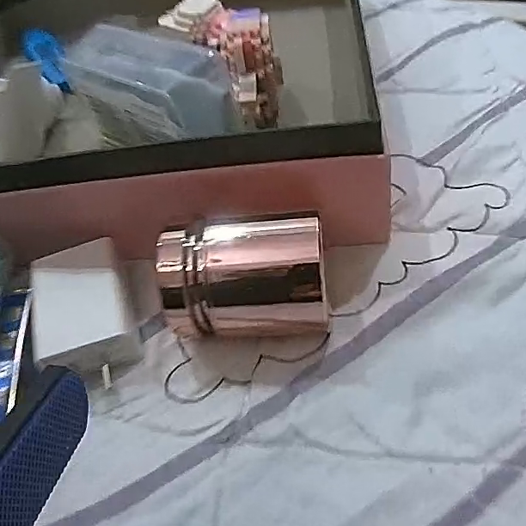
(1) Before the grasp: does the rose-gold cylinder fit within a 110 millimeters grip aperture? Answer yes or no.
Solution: Yes
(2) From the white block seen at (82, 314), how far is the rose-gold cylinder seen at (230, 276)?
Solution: 63 millimeters
